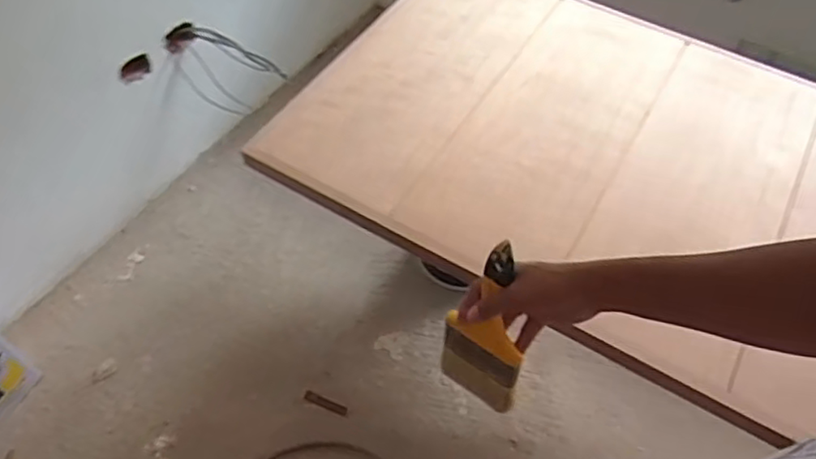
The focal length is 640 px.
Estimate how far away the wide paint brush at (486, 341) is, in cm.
69.1
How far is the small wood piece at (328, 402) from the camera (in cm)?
156.9
